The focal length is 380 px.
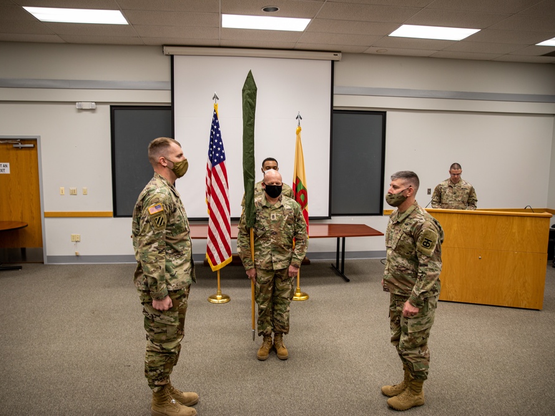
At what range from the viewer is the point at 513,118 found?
6.62m

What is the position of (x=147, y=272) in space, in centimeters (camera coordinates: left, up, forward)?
(70, -35, 204)

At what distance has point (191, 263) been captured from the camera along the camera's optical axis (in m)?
2.39

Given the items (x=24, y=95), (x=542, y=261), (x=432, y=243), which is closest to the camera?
(x=432, y=243)

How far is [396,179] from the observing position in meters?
2.40

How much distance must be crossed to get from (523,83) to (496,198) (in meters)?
2.04

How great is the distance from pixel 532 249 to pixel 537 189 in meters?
3.41

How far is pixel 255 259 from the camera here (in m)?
3.07

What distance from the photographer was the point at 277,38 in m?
5.32

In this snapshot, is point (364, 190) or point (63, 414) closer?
point (63, 414)

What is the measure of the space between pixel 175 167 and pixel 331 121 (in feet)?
13.6

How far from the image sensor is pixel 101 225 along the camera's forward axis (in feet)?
19.4

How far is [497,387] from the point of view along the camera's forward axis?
2774 millimetres

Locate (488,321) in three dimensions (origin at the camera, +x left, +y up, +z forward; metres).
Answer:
(-2.19, -1.18, 3.94)

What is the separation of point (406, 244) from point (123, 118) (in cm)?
494

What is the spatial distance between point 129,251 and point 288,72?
3.76 meters

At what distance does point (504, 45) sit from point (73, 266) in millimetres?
7244

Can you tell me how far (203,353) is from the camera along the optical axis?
10.5 ft

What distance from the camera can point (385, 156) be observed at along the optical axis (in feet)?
20.7

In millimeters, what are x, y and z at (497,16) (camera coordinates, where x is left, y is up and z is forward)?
(-2593, 2262, 4479)

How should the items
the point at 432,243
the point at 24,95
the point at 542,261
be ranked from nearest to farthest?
the point at 432,243 → the point at 542,261 → the point at 24,95

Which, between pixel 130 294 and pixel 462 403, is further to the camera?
pixel 130 294

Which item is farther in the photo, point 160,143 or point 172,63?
point 172,63
